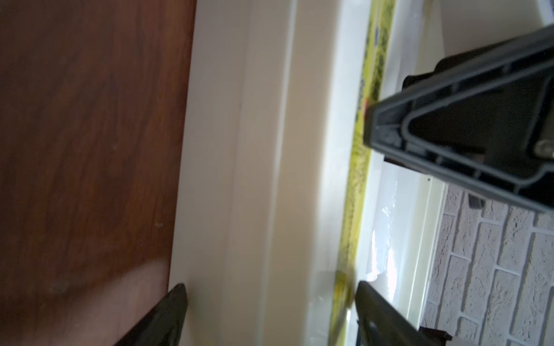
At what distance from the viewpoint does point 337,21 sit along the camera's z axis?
54mm

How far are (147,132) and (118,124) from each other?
0.012 metres

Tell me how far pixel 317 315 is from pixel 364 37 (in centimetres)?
9.4

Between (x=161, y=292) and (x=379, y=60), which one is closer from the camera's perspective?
(x=379, y=60)

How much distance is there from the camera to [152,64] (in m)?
0.094

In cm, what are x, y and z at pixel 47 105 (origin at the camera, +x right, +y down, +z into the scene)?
(-8.5, -2.5, 7.3)

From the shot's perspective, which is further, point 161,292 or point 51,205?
point 161,292

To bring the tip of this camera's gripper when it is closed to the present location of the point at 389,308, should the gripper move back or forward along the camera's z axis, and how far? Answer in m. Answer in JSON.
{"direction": "back", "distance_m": 0.022}

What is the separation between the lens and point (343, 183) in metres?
0.073

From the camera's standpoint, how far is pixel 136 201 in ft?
0.320

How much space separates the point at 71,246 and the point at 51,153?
0.038 m

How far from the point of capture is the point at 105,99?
8.4 centimetres

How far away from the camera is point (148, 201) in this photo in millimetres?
101

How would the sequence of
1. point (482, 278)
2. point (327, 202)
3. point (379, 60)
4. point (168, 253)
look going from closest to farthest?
point (327, 202)
point (379, 60)
point (168, 253)
point (482, 278)

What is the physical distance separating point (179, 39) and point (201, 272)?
109 mm

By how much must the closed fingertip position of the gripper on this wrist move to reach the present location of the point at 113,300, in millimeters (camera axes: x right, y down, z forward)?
(-80, 8, 2)

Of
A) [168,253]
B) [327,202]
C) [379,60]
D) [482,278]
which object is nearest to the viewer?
[327,202]

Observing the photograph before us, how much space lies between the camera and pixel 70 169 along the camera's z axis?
0.262 feet

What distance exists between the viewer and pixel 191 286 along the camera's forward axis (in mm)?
94

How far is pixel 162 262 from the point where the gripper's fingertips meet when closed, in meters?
0.065

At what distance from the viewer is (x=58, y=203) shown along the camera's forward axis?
79 millimetres

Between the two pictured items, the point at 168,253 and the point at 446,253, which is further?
the point at 446,253

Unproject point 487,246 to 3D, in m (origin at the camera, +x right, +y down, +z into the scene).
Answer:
(0.593, 0.178, 0.535)

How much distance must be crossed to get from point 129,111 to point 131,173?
2.7 cm

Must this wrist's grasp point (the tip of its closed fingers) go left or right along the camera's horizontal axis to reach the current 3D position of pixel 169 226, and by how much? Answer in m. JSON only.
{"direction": "left", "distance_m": 0.059}

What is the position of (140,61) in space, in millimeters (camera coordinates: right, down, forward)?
(-62, -51, 90)

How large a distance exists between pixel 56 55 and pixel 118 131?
3.1 centimetres
